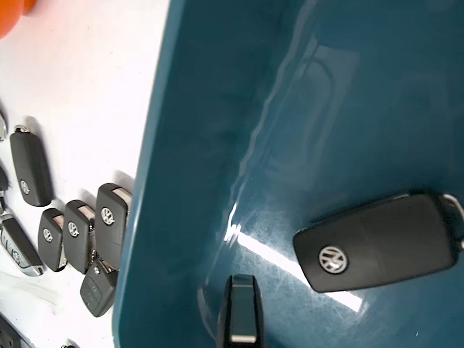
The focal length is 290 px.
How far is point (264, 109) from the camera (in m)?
0.143
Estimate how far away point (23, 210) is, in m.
0.324
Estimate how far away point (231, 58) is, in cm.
11.2
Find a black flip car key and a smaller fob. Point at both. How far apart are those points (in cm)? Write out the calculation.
Black flip car key: at (389, 241), depth ≈ 11.8 cm
Smaller fob: at (28, 150), depth ≈ 25.6 cm
Difference in the image plane ≈ 25.6 cm
Depth difference = 25.6 - 11.8 = 13.8 cm
Distance = √(difference in the image plane² + depth difference²) = √(25.6² + 13.8²) = 29.1 cm
